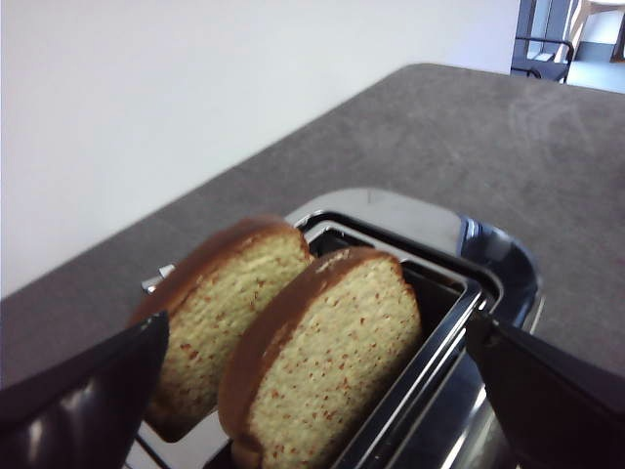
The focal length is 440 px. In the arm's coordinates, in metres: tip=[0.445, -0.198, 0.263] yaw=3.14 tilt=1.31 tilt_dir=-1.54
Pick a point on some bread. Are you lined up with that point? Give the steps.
Bread: pixel (311, 366)
Going straight down, the gripper lands at: (343, 440)
Gap right in the image ≈ -0.009 m
Gap up in the image ≈ 0.017 m
Image right, in the arm's axes = (cos(yaw), sin(yaw)) = (cos(3.14), sin(3.14)) = (-1.000, 0.002)
Image up, in the arm's axes = (-sin(yaw), cos(yaw)) = (-0.002, -1.000)
Move = gap right * image right + gap up * image up = -0.009 * (-1.000, 0.002) + 0.017 * (-0.002, -1.000) = (0.009, -0.017) m
Target = tip + move = (0.445, -0.198) + (0.009, -0.017) = (0.454, -0.215) m
Distance to move = sqrt(0.009^2 + (-0.017)^2) = 0.019 m
Lined up (within 0.02 m)? 0.019 < 0.02, so yes
